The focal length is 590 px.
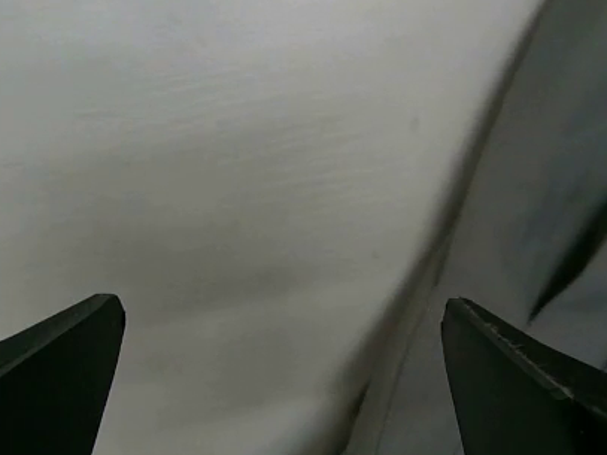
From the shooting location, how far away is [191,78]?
0.229 m

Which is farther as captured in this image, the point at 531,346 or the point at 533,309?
the point at 533,309

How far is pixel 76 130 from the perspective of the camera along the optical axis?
22.7 cm

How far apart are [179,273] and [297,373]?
0.081 m

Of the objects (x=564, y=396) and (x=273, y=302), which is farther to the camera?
(x=273, y=302)

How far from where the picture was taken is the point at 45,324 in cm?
12.0

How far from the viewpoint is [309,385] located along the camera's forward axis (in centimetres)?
29.5

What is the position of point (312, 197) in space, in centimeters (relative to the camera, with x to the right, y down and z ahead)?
(0.4, -1.3, 25.7)

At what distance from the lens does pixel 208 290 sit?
0.866 feet

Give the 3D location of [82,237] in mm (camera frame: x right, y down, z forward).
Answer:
(-92, 4, 244)

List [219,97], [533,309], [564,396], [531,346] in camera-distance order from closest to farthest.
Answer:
[564,396], [531,346], [219,97], [533,309]

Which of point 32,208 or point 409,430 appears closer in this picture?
point 32,208

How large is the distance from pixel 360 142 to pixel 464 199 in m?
0.059

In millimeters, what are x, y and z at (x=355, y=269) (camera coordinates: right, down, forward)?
(24, 20, 275)

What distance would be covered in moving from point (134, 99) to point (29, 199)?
0.194ft

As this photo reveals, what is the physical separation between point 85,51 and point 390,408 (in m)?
0.199

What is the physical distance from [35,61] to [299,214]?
0.392ft

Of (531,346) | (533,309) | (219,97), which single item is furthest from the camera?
(533,309)

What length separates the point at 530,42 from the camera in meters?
0.248

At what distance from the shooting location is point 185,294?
263mm

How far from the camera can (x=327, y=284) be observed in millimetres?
275

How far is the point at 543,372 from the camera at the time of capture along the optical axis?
9.4cm

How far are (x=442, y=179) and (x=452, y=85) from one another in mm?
42
